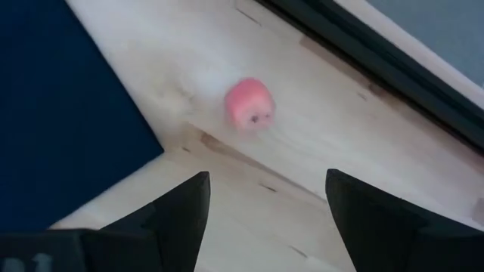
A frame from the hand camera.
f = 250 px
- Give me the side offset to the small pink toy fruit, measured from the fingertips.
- 0.3 in to the left
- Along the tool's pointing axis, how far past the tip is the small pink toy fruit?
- ~1.8 in
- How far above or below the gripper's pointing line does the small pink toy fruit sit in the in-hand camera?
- 1.0 in up
